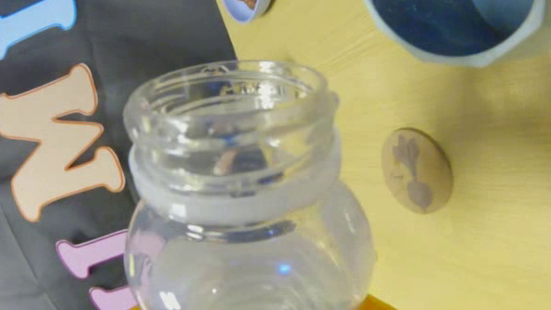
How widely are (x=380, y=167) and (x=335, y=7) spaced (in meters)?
0.184

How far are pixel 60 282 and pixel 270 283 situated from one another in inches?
31.56

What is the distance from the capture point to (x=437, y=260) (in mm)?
241

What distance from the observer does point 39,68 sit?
53.6 centimetres

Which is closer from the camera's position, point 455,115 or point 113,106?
point 455,115

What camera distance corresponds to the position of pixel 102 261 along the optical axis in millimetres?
601

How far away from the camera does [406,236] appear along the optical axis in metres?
0.276

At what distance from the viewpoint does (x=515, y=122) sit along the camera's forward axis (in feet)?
0.477

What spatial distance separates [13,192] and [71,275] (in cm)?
27.5

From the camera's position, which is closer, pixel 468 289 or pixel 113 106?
pixel 468 289

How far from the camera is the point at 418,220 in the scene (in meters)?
0.255

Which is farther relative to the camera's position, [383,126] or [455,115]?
[383,126]

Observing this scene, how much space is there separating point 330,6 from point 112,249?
2.280ft

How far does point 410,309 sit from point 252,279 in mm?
318

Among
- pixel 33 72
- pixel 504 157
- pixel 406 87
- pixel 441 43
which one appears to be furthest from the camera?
pixel 33 72

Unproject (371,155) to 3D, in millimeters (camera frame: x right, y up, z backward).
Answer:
(98, 0, -299)

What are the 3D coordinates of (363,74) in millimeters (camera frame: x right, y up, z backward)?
(82, 87, -268)

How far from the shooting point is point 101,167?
600 millimetres

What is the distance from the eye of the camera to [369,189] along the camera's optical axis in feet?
1.053

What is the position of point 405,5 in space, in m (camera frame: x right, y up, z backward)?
(0.051, 0.068, -0.099)

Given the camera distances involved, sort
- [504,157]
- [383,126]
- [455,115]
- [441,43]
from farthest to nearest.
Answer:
[383,126], [455,115], [504,157], [441,43]

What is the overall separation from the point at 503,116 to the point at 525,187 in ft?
0.180

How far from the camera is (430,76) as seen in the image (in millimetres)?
198
